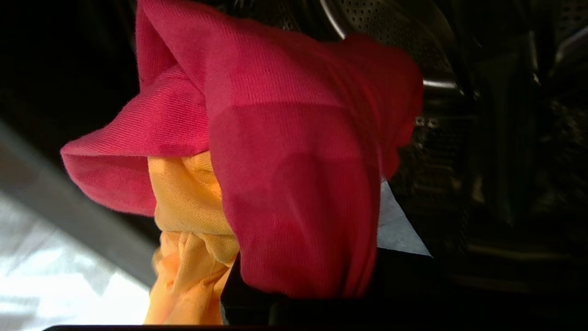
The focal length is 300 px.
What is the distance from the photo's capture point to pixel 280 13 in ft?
1.873

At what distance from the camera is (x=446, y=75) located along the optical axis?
0.505 m

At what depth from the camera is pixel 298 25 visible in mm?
563

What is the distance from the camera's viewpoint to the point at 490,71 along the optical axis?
0.465m

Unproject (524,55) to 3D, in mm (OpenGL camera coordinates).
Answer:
(344, 168, -442)

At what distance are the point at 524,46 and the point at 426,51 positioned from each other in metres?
0.136

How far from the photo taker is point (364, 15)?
52.0cm

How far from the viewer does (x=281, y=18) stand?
1.880 feet

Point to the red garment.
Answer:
(294, 160)

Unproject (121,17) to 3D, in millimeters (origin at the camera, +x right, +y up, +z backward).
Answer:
(-290, 249, -488)

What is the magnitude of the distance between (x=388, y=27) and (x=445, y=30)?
0.300 ft

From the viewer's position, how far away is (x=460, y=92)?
1.622 feet

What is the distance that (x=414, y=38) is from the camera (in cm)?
50.5

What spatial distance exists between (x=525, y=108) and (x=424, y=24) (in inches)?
8.03
